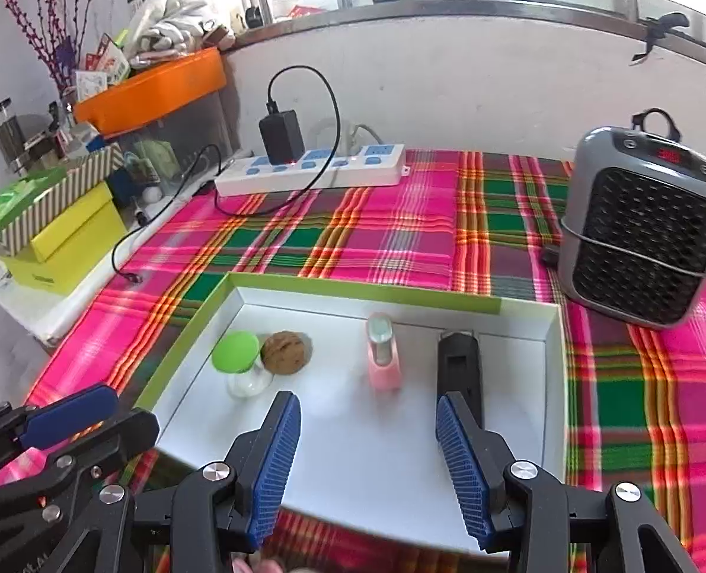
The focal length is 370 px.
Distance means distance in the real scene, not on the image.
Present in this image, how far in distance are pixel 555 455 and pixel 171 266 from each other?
1.263ft

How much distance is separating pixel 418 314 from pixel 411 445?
87 mm

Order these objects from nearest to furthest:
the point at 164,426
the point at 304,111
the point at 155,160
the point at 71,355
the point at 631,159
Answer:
1. the point at 631,159
2. the point at 164,426
3. the point at 71,355
4. the point at 155,160
5. the point at 304,111

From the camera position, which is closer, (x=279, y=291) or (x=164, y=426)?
(x=164, y=426)

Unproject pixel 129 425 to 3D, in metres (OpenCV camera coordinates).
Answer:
(-0.091, 0.054, 0.119)

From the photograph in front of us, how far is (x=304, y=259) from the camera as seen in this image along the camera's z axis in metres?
0.327

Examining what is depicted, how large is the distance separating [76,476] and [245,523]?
0.076 meters

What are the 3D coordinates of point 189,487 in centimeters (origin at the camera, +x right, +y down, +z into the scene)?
(-3.8, 4.5, 6.8)

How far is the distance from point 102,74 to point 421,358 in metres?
0.590

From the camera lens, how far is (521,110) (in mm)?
432

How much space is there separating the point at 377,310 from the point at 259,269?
0.439 ft

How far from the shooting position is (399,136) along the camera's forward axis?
1.742 feet

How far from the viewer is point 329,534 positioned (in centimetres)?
15.4

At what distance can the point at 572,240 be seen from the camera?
0.207m

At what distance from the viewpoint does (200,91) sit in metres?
0.481

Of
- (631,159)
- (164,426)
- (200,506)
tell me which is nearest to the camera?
(200,506)

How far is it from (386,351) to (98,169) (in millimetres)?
461

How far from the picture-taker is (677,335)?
193 millimetres

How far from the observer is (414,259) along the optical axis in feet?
0.992

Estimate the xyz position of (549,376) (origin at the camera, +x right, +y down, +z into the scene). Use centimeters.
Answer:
(11.7, 5.2, 18.9)

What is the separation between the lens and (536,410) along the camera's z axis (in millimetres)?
182

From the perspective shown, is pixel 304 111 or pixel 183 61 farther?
pixel 304 111

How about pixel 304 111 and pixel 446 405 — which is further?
pixel 304 111
